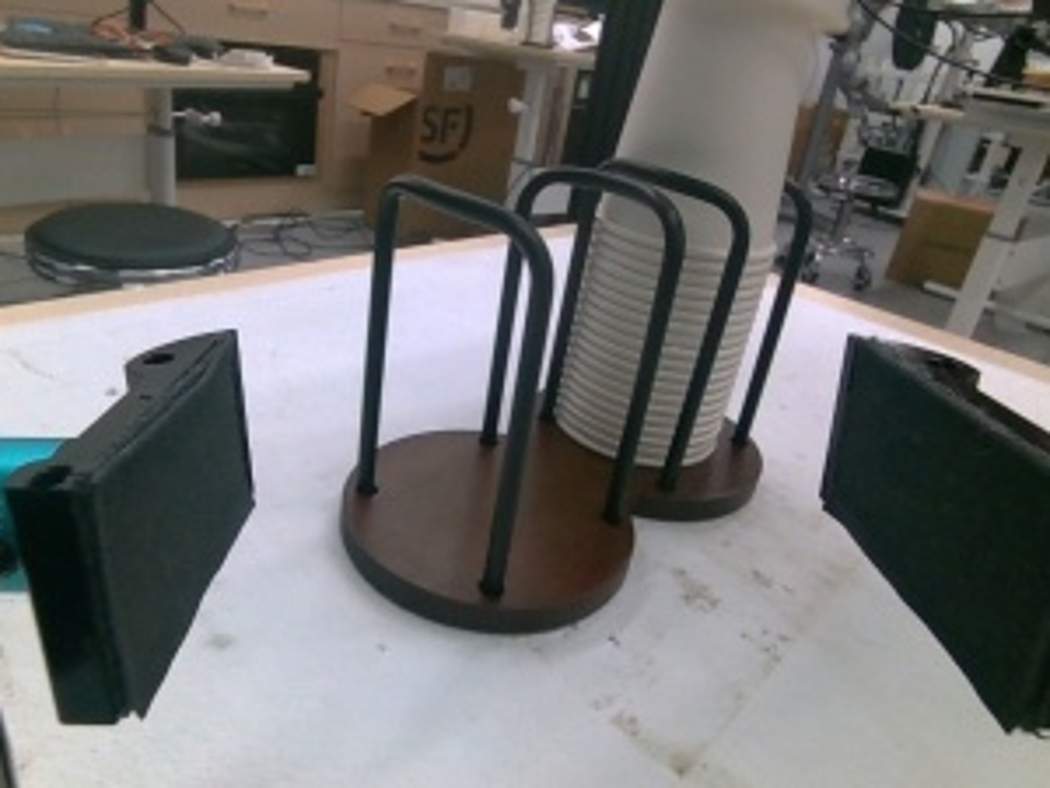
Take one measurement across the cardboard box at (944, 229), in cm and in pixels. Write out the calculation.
Actual size ≈ 39.8 cm
Opposite edges: (924, 281), (958, 196)
Apparent size = √((958 - 924)² + (281 - 196)²) = 92 px
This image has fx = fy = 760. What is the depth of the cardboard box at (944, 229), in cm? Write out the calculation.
Depth = focal length · actual size / apparent size = 760 · 39.8 / 92 = 328.8 cm
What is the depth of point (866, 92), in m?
3.93
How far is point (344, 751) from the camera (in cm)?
18.9
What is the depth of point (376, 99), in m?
2.62
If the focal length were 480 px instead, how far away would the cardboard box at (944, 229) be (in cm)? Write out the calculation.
Depth = focal length · actual size / apparent size = 480 · 39.8 / 92 = 207.7 cm
